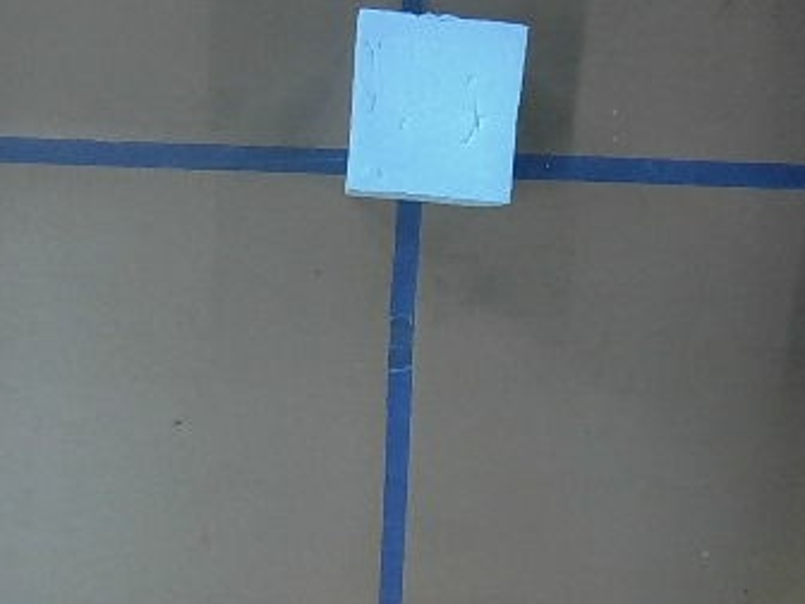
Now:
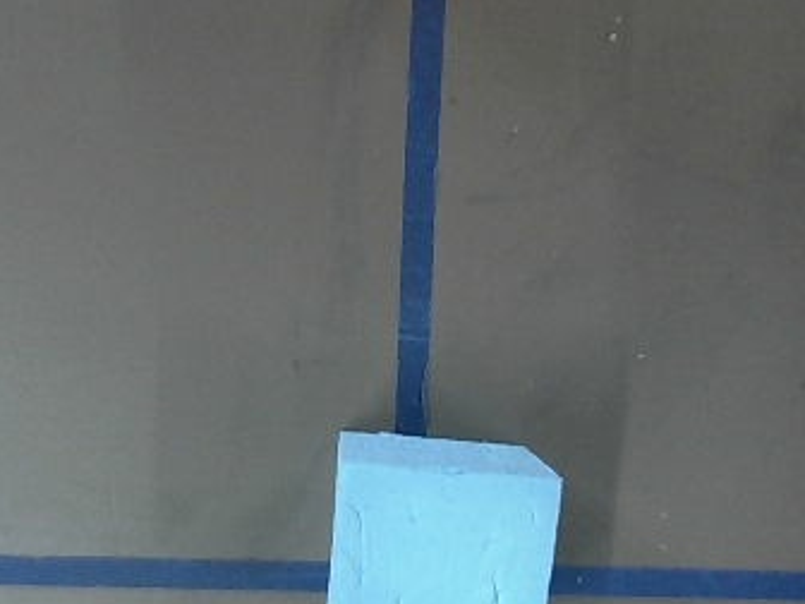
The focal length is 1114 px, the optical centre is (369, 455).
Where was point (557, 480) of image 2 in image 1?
[524, 27]
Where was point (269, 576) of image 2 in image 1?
[300, 160]
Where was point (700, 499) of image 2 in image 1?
[644, 98]
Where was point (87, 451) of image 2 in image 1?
[156, 53]
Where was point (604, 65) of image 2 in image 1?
out of view
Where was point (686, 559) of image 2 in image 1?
[633, 149]
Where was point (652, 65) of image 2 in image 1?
out of view
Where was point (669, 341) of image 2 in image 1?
out of view
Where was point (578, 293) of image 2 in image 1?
out of view
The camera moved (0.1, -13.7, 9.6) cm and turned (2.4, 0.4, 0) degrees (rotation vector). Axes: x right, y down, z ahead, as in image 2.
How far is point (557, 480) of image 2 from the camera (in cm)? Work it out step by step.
In image 1: (524, 27)
Lens distortion: small
Without the rotation = (524, 27) rotated by (-2.4, -0.4, 0) degrees = (514, 80)
Parallax in y = 80 - 480 = -400 px
Pixels from centre = 80 - 455 = -375 px
Depth = (focal length * move down - pixels from centre * move ahead) / parallax = (1114 * (-13.7) - (-375) * 9.6) / (-400) = (-15261.8 - (-3600)) / (-400) = -11661.8 / (-400) = 29.2 cm
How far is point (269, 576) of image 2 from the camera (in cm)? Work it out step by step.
In image 1: (300, 160)
Lens distortion: small
Without the rotation = (300, 160) rotated by (-2.4, -0.4, 0) degrees = (293, 209)
Parallax in y = 209 - 576 = -367 px
Pixels from centre = 209 - 455 = -246 px
Depth = (focal length * move down - pixels from centre * move ahead) / parallax = (1114 * (-13.7) - (-246) * 9.6) / (-367) = (-15261.8 - (-2361.6)) / (-367) = -12900.2 / (-367) = 35.2 cm
